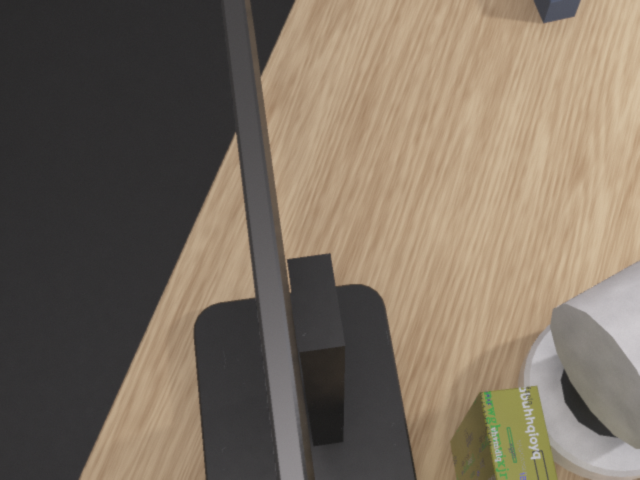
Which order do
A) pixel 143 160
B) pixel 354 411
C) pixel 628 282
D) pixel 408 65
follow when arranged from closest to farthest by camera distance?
1. pixel 628 282
2. pixel 354 411
3. pixel 408 65
4. pixel 143 160

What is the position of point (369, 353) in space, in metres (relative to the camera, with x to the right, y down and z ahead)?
(0.042, 0.097, 0.746)

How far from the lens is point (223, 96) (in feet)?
5.367

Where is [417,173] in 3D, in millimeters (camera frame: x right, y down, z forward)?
(93, -63, 827)

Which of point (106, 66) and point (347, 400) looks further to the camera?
point (106, 66)

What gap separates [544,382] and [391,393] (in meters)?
0.126

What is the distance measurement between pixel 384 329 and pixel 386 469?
11.9 centimetres

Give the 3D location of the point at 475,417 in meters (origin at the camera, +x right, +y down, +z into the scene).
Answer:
(0.106, 0.121, 0.595)

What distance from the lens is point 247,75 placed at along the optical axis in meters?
0.280

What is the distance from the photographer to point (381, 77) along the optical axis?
0.872 m

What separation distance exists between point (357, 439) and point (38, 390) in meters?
0.856

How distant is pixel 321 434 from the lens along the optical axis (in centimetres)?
67.5

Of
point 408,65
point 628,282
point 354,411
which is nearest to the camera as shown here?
point 628,282

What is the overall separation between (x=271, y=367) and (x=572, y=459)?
1.675 feet

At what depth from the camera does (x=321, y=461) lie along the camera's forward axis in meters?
0.710

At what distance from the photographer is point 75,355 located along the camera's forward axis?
1437 mm

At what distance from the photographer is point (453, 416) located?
732 millimetres

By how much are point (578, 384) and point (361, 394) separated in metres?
0.193

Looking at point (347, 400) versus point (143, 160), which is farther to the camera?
point (143, 160)

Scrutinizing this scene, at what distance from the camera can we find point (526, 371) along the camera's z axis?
713 mm

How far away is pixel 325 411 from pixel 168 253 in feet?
3.104

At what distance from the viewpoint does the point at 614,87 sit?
861mm

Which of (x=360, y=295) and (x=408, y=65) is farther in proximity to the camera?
(x=408, y=65)
